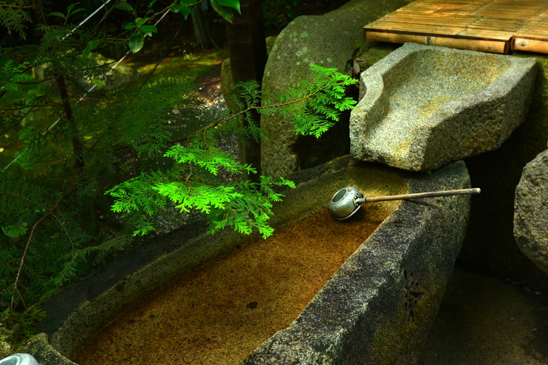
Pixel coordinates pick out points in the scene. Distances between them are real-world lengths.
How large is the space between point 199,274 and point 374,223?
3.32ft

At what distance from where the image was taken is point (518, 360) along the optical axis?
332 cm

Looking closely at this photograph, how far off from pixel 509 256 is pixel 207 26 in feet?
15.8

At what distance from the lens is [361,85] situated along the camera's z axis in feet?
11.4

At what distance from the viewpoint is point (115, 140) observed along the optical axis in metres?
3.02

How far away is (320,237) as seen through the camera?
303 centimetres

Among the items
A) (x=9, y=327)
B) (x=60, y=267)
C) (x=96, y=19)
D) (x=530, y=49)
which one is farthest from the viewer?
(x=96, y=19)

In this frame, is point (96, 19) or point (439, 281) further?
point (96, 19)

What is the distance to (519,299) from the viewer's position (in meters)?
3.79

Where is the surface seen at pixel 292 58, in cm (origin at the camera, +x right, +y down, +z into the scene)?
(15, -94, 413)

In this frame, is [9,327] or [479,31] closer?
[9,327]

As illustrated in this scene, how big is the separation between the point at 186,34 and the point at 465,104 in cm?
525

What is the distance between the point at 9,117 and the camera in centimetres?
325

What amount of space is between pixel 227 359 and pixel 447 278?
123 cm

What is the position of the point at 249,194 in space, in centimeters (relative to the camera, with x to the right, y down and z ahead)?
(-9, 5, 214)

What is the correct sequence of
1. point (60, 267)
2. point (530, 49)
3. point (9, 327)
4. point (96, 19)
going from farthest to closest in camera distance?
point (96, 19) → point (530, 49) → point (60, 267) → point (9, 327)

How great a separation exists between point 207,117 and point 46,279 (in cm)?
121

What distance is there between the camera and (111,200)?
10.3 ft

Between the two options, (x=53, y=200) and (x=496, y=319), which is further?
(x=496, y=319)

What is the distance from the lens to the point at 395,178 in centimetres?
310

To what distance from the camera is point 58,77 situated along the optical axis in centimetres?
305

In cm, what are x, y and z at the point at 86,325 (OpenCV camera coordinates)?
(-81, 62, 236)

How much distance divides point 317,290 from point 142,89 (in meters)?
1.47
